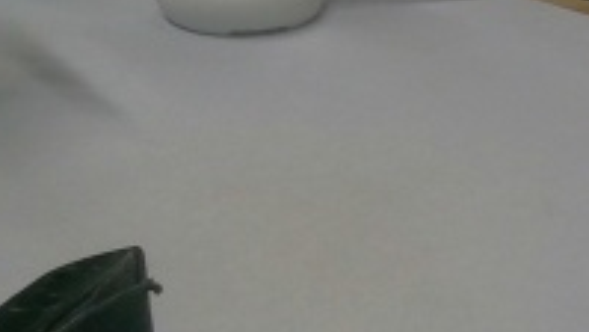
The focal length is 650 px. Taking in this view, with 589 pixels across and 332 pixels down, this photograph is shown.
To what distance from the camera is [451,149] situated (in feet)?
1.020

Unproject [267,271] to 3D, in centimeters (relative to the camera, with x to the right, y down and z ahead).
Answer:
(-0.9, 3.9, 24.0)

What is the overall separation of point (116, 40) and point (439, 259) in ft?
0.958

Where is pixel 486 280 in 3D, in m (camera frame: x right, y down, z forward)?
(0.071, 0.042, 0.227)

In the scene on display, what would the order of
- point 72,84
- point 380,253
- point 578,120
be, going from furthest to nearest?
point 72,84, point 578,120, point 380,253

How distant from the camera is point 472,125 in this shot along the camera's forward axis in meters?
0.330

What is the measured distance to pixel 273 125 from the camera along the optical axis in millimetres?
338

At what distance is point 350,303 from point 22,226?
13.8 centimetres

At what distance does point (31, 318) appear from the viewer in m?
0.076

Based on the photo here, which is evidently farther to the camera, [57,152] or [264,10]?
[264,10]

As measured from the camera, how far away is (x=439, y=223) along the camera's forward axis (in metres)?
0.259

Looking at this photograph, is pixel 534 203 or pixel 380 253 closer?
pixel 380 253

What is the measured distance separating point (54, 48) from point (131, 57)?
52 mm

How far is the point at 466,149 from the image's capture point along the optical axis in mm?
310

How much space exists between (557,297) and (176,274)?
0.456 feet

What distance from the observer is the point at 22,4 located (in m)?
0.516

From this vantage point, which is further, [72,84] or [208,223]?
[72,84]

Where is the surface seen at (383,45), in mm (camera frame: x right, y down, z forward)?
(60, -78, 431)

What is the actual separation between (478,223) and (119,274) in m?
0.198

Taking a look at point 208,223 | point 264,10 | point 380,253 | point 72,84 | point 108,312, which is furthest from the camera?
point 264,10

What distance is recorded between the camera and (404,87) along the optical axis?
37.5 centimetres

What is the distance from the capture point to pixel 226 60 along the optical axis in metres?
0.416

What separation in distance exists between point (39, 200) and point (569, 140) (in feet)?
0.813
